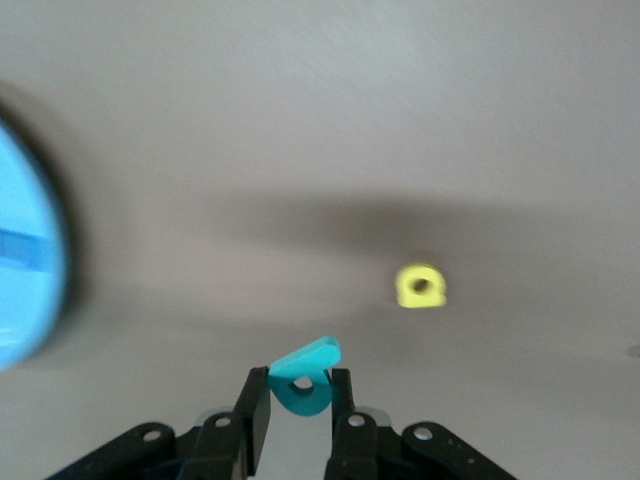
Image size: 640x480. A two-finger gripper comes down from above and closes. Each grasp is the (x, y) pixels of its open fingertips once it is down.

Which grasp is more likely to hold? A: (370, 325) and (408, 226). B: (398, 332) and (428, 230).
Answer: B

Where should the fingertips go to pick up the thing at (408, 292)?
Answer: [[381, 288], [460, 278]]

